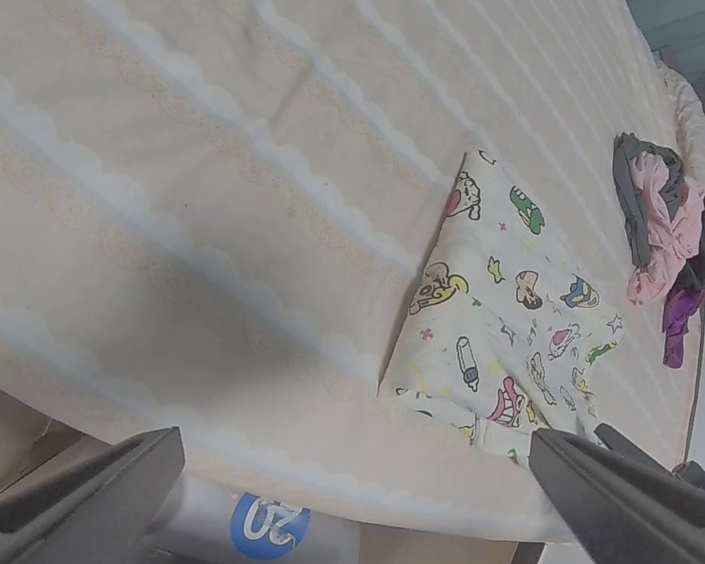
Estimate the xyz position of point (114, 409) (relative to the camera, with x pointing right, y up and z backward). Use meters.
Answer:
(-0.116, -0.064, -0.165)

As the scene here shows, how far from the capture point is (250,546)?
1.172ft

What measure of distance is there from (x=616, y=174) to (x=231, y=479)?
2.187ft

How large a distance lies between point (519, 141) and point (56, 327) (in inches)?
16.22

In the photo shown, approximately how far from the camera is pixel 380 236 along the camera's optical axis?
0.253m

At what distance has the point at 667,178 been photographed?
1.809 ft

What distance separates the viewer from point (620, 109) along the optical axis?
0.599 metres

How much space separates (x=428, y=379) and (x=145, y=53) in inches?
9.55

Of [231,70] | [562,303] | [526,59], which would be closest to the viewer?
[231,70]

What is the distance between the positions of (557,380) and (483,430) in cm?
11.3

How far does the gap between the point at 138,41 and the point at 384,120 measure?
16.8 centimetres

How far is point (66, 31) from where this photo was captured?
0.141m

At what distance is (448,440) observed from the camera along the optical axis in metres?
0.287

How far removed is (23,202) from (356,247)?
0.184 m

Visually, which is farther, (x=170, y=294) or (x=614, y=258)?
(x=614, y=258)

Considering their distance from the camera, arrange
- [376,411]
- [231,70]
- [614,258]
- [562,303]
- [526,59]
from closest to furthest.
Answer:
[231,70]
[376,411]
[562,303]
[526,59]
[614,258]

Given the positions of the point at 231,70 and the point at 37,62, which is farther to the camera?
the point at 231,70

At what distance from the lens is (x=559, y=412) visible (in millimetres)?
319

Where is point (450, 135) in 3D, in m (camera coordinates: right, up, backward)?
(0.082, 0.121, -0.299)

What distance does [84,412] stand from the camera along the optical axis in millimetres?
159

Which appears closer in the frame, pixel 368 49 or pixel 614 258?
pixel 368 49

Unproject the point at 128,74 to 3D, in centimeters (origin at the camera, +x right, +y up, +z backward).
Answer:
(-11.6, 10.5, -16.2)

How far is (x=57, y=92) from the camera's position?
142 mm
